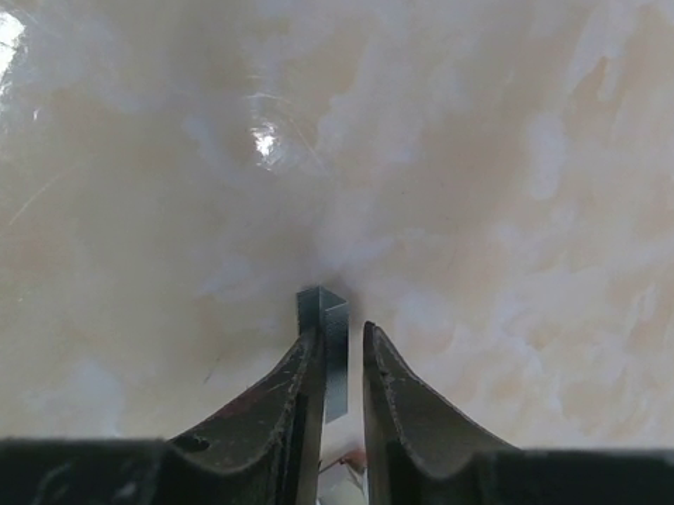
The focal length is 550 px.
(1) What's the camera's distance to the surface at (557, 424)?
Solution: Approximately 8.0 inches.
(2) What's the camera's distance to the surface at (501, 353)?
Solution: Approximately 7.1 inches.
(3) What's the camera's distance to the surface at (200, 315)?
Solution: Approximately 5.5 inches.
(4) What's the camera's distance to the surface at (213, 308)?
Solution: Approximately 5.5 inches.
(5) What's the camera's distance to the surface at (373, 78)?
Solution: Approximately 5.2 inches.
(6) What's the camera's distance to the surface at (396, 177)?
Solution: Approximately 5.6 inches.
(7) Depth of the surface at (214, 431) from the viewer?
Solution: Approximately 3.1 inches.
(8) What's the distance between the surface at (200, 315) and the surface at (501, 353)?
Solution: Approximately 3.9 inches.
